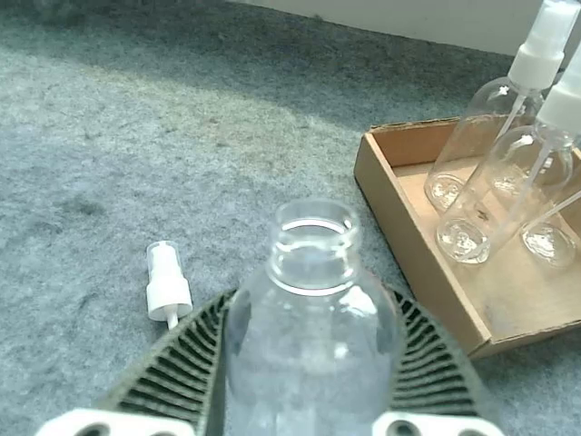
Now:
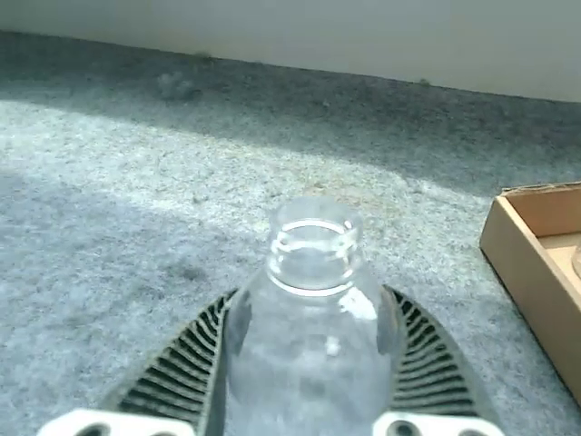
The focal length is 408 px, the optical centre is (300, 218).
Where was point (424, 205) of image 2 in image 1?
[310, 139]
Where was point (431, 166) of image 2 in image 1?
[319, 103]
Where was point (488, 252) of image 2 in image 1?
[359, 180]
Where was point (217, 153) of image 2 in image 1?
[108, 86]
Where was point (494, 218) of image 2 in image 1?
[362, 152]
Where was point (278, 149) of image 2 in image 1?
[172, 83]
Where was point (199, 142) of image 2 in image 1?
[87, 74]
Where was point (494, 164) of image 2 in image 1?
[373, 102]
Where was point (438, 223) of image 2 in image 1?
[320, 156]
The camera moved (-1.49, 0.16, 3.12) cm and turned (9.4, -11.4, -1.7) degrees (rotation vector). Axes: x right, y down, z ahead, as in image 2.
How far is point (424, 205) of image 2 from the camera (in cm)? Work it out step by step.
Same point in image 1: (310, 139)
Lens distortion: small
Without the rotation = (310, 139) rotated by (-9.4, 11.4, 1.7) degrees = (393, 208)
Disparity in x = 393 - 424 = -31 px
Pixels from centre = 393 - 300 = 93 px
Depth = (focal length × move right - pixels from centre × move ahead) / disparity = (408 × (-1.49) - 93 × 3.12) / (-31) = (-607.92 - 290.16) / (-31) = -898.08 / (-31) = 29.0 cm
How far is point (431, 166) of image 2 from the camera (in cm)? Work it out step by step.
Same point in image 1: (319, 103)
Lens distortion: small
Without the rotation = (319, 103) rotated by (-9.4, 11.4, 1.7) degrees = (403, 172)
Disparity in x = 403 - 431 = -28 px
Pixels from centre = 403 - 300 = 103 px
Depth = (focal length × move right - pixels from centre × move ahead) / disparity = (408 × (-1.49) - 103 × 3.12) / (-28) = (-607.92 - 321.36) / (-28) = -929.28 / (-28) = 33.2 cm
